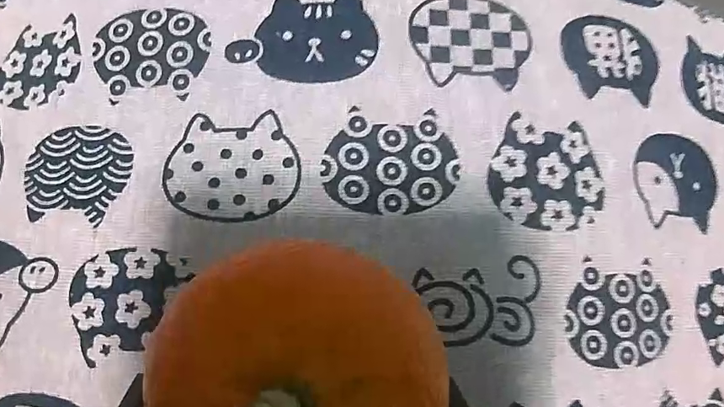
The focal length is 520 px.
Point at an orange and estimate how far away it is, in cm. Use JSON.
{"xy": [298, 376], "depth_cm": 8.0}
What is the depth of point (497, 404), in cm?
13.1
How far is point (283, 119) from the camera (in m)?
0.158
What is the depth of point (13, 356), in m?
0.141
